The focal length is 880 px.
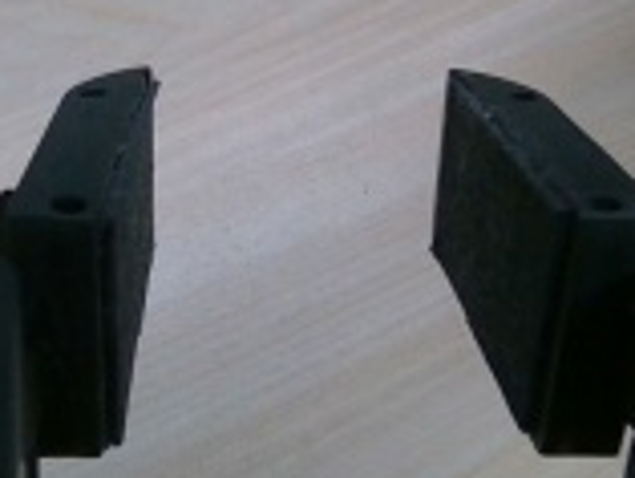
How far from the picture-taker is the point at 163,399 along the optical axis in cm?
17.5

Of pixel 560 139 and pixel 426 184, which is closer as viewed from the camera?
pixel 560 139

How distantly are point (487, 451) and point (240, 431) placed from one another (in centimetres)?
5.0

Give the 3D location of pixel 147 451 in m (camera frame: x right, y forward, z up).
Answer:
(-0.033, 0.169, -0.040)

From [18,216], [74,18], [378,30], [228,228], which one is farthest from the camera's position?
[378,30]

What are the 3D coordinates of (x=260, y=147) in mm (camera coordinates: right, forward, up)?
(-14, 211, 22)

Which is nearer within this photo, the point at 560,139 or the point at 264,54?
the point at 560,139

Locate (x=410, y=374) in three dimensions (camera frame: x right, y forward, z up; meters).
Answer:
(0.019, 0.190, -0.028)

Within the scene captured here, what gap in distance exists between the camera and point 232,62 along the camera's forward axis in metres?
0.22

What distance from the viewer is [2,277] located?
7.4cm

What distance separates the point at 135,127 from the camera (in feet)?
0.32

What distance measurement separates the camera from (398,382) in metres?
0.19

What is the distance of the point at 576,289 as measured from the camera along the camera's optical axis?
0.08 metres

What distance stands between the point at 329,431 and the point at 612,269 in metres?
0.10

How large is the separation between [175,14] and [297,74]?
0.04 m

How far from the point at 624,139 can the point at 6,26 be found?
16.5cm

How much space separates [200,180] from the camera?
20.3 cm

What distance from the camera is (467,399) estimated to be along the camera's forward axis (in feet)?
0.62

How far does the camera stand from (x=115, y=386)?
0.282 feet

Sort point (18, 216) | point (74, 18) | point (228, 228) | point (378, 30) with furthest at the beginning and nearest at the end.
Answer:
point (378, 30) > point (74, 18) > point (228, 228) > point (18, 216)

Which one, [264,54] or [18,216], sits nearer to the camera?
[18,216]

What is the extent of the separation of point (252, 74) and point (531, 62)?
8.0 centimetres

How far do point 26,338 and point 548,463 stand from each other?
13.5 centimetres
